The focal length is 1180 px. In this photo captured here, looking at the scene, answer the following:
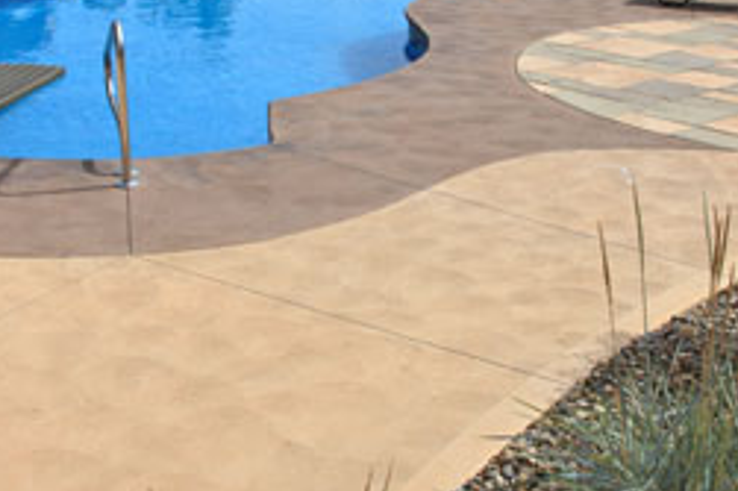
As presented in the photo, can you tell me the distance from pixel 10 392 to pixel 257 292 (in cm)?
125

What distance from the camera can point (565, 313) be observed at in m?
5.16

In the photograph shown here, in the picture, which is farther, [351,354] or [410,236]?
[410,236]

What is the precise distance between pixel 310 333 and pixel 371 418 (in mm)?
738

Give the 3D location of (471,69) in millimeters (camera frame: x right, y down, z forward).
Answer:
(852, -1462, 9665)

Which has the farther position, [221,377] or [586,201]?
[586,201]

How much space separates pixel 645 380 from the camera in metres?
4.12

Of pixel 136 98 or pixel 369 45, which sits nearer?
pixel 136 98

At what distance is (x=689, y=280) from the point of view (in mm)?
5526

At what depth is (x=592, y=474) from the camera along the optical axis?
3.48m

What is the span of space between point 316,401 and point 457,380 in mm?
557

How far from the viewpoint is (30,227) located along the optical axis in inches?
242

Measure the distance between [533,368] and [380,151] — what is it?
3.04 meters

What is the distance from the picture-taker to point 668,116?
832 centimetres

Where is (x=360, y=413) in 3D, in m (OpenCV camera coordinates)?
(-0.03, 0.60, 4.33)

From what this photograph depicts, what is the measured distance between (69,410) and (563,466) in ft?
5.92

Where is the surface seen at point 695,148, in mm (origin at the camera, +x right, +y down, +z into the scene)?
(2095, -628, 7574)

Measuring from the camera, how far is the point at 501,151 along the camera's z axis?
745 cm

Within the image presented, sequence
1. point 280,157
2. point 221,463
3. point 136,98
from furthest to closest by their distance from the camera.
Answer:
point 136,98, point 280,157, point 221,463

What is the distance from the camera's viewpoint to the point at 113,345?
4851 mm

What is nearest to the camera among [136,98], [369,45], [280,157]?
[280,157]

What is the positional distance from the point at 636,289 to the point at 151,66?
24.4ft

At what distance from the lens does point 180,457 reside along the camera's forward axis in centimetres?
405
